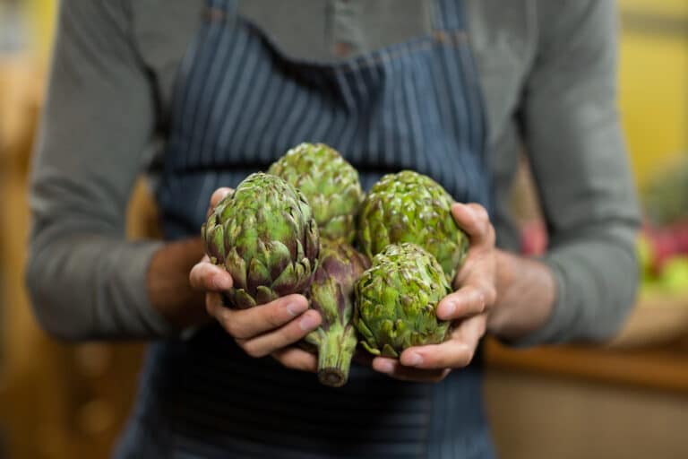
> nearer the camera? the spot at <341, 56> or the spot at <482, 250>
the spot at <482, 250>
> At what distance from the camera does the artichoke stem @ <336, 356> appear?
34.4 inches
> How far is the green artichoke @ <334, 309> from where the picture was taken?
34.6 inches
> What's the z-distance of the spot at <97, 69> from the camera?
45.7 inches
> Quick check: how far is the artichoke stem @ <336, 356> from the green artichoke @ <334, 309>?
1.3 inches
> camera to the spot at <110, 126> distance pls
45.9 inches
